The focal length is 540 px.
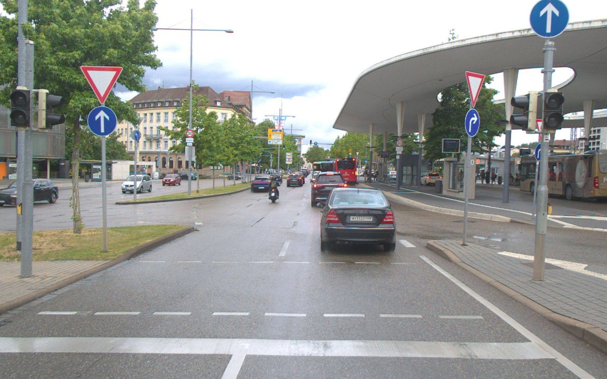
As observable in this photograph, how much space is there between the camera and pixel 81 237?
13.1m

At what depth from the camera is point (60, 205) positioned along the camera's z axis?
98.3ft

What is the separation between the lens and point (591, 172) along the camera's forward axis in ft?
107

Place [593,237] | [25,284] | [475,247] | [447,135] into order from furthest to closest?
[447,135] → [593,237] → [475,247] → [25,284]

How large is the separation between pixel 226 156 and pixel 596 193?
101ft

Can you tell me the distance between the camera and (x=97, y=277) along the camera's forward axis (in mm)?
8666

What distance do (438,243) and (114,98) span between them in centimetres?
843

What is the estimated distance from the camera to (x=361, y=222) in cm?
1107

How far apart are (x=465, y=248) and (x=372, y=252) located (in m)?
1.94

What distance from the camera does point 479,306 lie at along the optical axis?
6.75m

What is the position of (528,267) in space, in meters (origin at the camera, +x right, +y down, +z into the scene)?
(3.87, 1.28, 9.28)

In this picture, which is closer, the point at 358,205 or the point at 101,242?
the point at 358,205

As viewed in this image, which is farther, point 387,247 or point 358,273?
point 387,247

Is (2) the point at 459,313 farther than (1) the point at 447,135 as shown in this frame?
No

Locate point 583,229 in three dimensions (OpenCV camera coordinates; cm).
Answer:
(849, 117, 1640)

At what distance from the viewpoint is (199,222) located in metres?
19.1

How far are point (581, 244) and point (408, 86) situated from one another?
1038 inches

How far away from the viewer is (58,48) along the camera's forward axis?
41.6 ft

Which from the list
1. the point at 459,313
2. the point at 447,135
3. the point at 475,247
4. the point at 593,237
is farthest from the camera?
the point at 447,135

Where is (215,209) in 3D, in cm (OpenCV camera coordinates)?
(-432, 91, 2653)

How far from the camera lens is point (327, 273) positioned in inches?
359

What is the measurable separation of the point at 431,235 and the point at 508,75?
721 inches

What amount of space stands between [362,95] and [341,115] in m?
19.8
